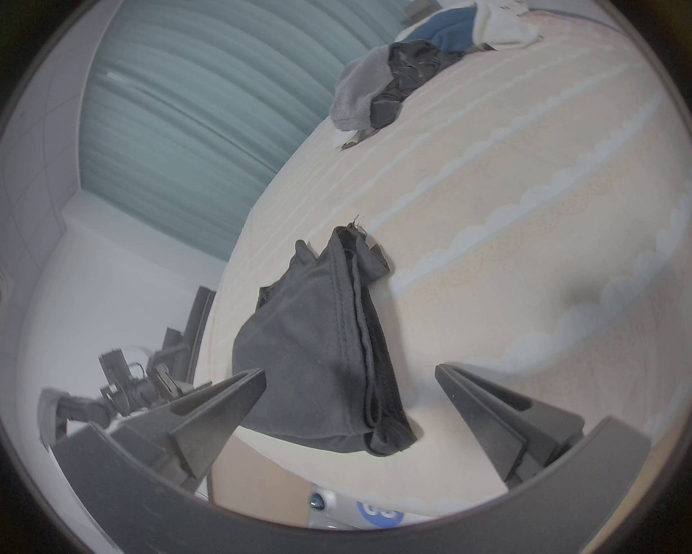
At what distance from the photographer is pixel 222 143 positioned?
1.182 m

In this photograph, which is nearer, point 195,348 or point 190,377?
point 190,377

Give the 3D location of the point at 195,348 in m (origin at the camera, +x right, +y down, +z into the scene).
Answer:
(-1.776, 0.837, 1.764)

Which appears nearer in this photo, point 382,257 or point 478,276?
point 478,276

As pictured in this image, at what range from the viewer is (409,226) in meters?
0.153

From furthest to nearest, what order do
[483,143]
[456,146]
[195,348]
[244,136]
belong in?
[195,348] → [244,136] → [456,146] → [483,143]

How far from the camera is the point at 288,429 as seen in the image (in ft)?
0.430

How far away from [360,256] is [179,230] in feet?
9.187

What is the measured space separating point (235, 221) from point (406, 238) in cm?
225.6

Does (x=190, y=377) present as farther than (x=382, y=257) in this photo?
Yes

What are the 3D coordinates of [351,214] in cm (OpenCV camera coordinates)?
(0.8, -7.9, 22.7)

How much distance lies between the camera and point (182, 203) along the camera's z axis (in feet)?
5.130

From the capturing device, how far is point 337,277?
14.5 centimetres

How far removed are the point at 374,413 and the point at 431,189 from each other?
17.8cm

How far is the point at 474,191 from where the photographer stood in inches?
4.60

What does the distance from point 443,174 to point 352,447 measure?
22.8cm

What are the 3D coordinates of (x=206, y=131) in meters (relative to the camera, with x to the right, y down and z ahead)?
(-1.154, -1.210, 1.063)

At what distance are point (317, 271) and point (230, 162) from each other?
184.1 cm

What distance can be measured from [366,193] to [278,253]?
0.229 m

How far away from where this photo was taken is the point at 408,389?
10.1 centimetres

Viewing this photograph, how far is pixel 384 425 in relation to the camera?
0.294ft

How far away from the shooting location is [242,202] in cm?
170.7

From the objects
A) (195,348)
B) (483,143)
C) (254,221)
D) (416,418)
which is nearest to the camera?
(416,418)
